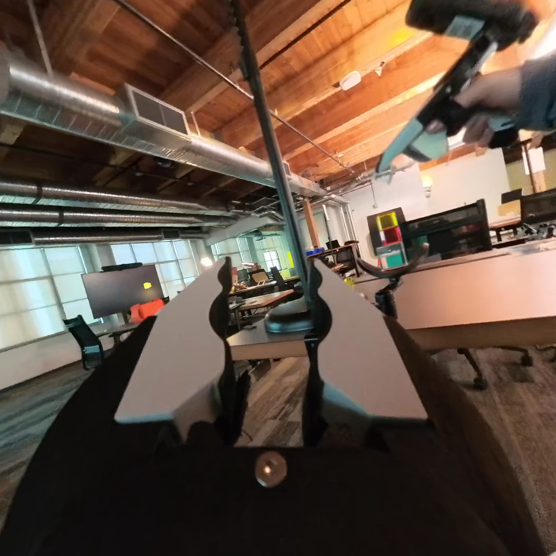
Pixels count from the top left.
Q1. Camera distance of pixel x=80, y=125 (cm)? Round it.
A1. About 233 cm.

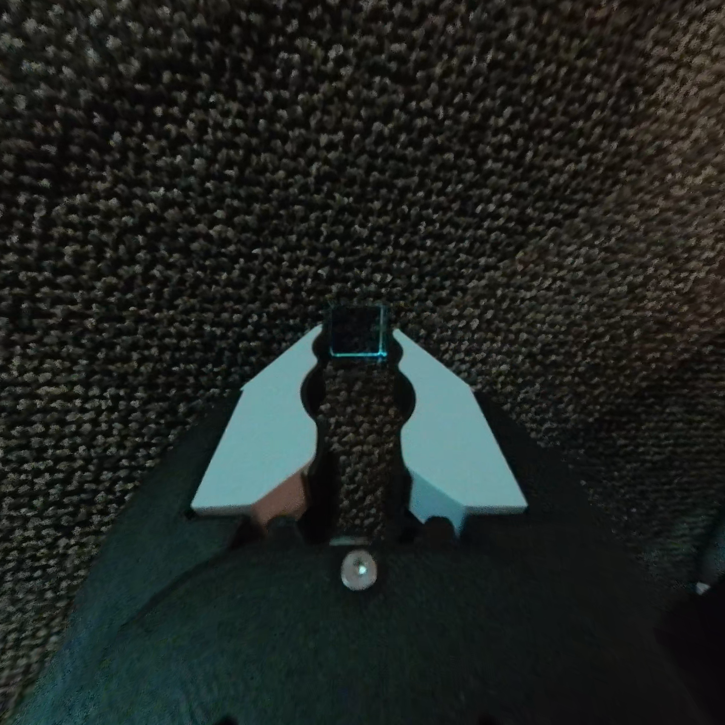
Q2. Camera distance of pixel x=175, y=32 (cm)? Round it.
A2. About 11 cm.

